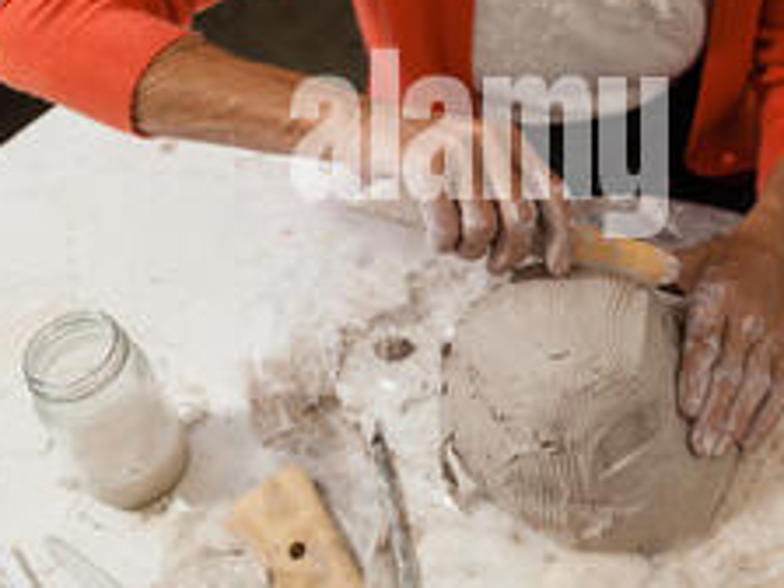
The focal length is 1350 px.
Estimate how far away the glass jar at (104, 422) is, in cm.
116.4
